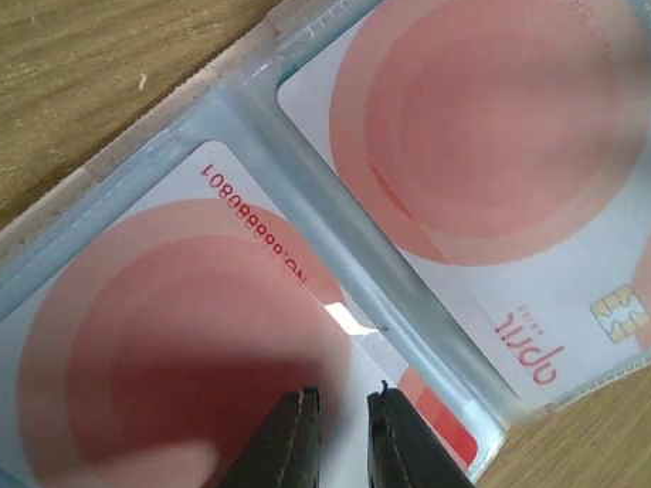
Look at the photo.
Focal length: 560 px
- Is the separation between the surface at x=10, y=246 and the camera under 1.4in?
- No.
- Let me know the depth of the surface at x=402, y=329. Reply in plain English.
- Around 4in.
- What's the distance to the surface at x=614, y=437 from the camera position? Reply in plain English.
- That's 6in.
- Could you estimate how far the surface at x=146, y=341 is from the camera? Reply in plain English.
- I'd estimate 3in.
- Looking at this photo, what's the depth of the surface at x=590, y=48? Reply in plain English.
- Close to 3in.
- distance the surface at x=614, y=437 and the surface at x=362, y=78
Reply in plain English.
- About 5in, straight-line.
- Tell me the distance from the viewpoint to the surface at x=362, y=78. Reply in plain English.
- It's about 4in away.
